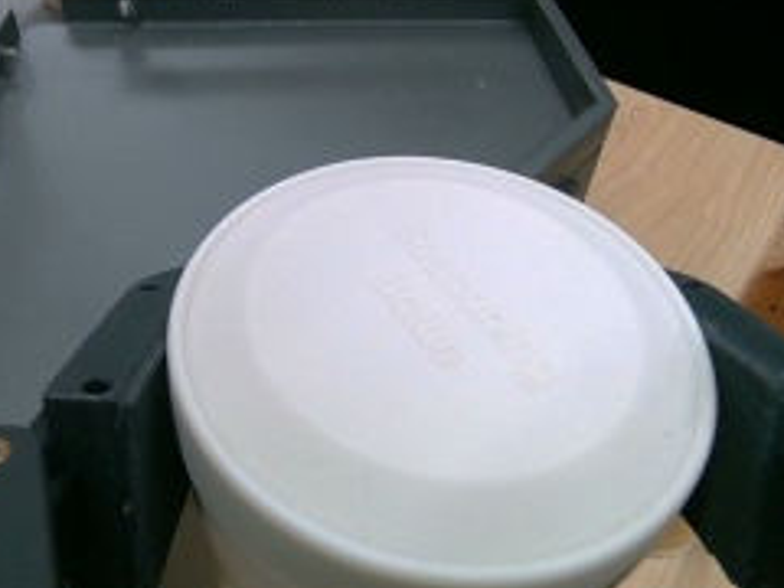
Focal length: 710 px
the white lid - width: 1.9 in
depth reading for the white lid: 2.4 in
